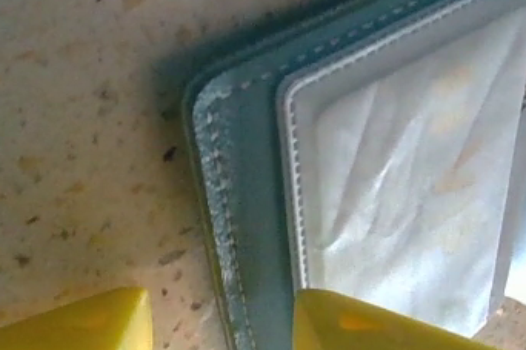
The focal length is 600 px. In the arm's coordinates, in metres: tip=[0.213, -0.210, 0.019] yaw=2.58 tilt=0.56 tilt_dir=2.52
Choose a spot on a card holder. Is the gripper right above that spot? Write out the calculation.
Card holder: pixel (216, 134)
Where the gripper would land: (209, 302)
Offset right in the image ≈ 0.001 m
Offset up in the image ≈ 0.032 m
Image right, in the arm's axes = (cos(yaw), sin(yaw)) = (cos(2.58), sin(2.58)) = (-0.846, 0.533)
Image up, in the arm's axes = (-sin(yaw), cos(yaw)) = (-0.533, -0.846)
Move = offset right · image right + offset up · image up = 0.001 · (-0.846, 0.533) + 0.032 · (-0.533, -0.846) = (-0.018, -0.027) m
Goal = tip + move = (0.213, -0.210) + (-0.018, -0.027) = (0.195, -0.237) m
Length of the move = √((-0.018)² + (-0.027)²) = 0.032 m
Lined up (within 0.02 m)? 0.032 ≥ 0.02, so no
